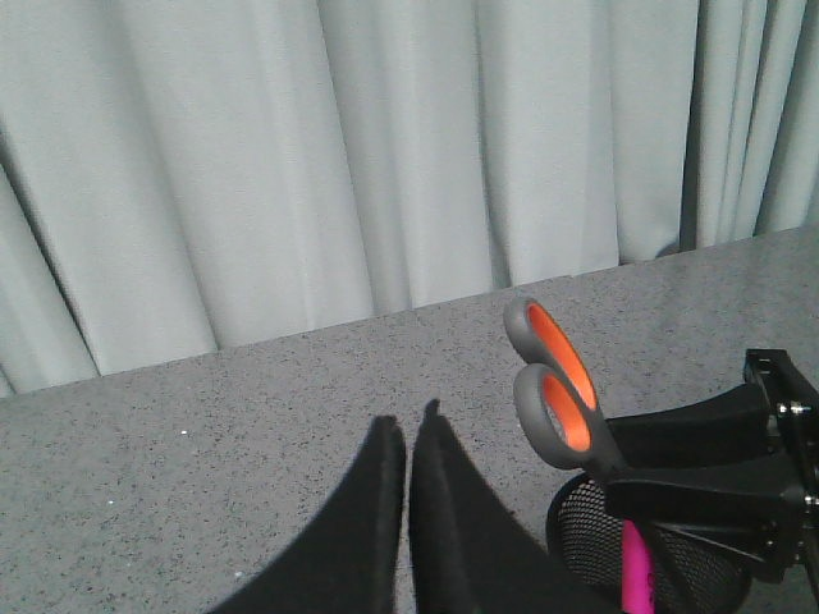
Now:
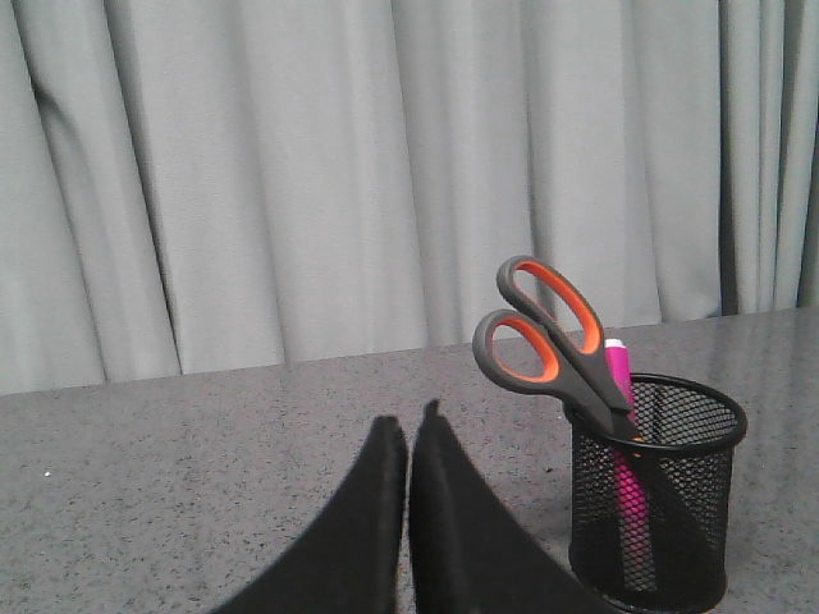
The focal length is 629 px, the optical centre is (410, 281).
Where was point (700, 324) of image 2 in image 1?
[656, 265]
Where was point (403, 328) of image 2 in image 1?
[346, 300]
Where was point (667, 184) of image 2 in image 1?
[633, 113]
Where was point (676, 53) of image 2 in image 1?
out of view
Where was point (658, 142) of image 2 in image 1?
[626, 66]
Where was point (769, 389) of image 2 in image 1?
[731, 367]
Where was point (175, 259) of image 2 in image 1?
[67, 258]
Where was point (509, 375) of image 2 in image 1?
hidden
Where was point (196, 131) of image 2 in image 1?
[64, 106]
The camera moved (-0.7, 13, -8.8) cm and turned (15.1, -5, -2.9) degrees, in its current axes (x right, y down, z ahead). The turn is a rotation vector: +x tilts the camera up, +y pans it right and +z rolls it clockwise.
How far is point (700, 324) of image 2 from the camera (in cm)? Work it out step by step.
Same point in image 1: (656, 265)
Lens distortion: small
With the camera's turn undone = (656, 265) rotated by (-15.1, 5, 2.9) degrees = (727, 452)
Shift in y = 452 - 324 = 128 px
Pixels from centre = 452 - 281 = 171 px
Depth = (focal length × move down - pixels from centre × move ahead) / shift = (629 × 13 - 171 × (-8.8)) / 128 = (8177 - (-1504.8)) / 128 = 9681.8 / 128 = 75.6 cm
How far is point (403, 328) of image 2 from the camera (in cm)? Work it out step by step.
Same point in image 1: (346, 300)
Lens distortion: small
With the camera's turn undone = (346, 300) rotated by (-15.1, 5, 2.9) degrees = (395, 469)
Shift in y = 469 - 328 = 141 px
Pixels from centre = 469 - 281 = 188 px
Depth = (focal length × move down - pixels from centre × move ahead) / shift = (629 × 13 - 188 × (-8.8)) / 141 = (8177 - (-1654.4)) / 141 = 9831.4 / 141 = 69.7 cm
